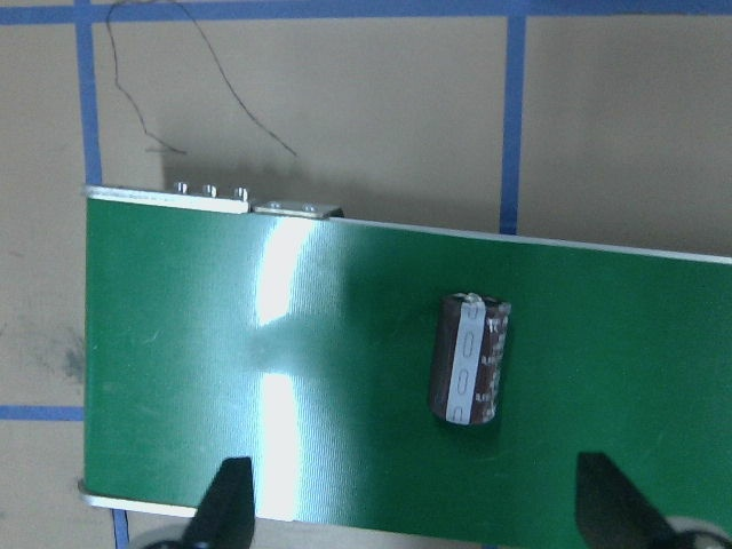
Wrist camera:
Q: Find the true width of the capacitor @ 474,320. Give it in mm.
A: Around 29 millimeters
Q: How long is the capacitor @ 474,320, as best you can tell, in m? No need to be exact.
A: Around 0.06 meters
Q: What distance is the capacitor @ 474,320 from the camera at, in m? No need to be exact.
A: Around 0.23 meters
